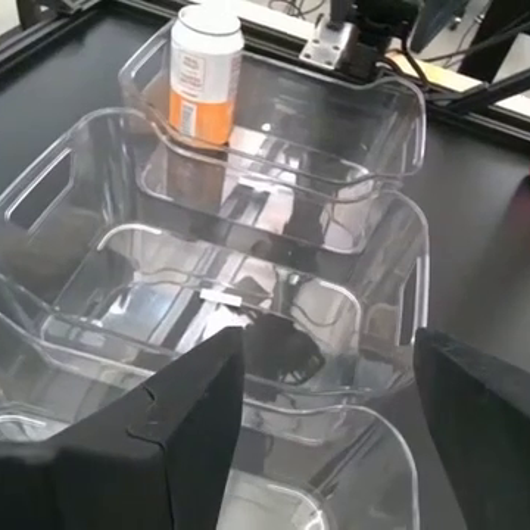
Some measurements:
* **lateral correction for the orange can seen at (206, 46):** Left 8.5 cm.
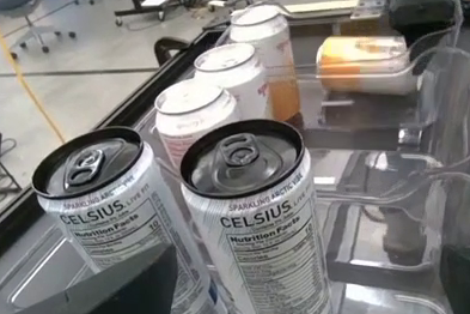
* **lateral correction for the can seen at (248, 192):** Left 2.1 cm.
